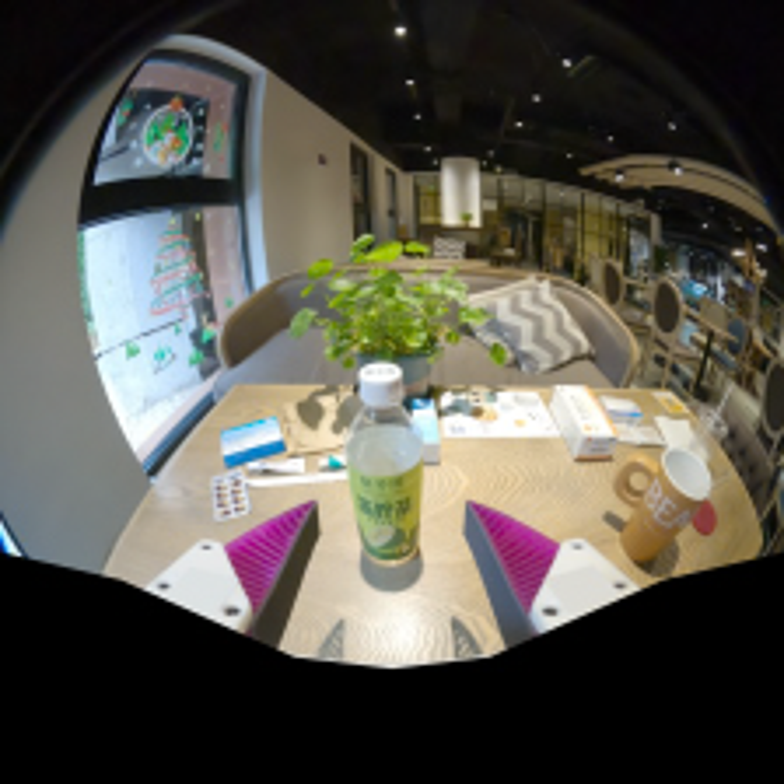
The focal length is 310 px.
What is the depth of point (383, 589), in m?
0.26
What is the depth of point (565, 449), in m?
0.43
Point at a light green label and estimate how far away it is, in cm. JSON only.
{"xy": [386, 509], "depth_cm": 23.5}
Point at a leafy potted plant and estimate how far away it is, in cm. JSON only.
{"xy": [376, 313], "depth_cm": 45.2}
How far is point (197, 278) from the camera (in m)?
1.15
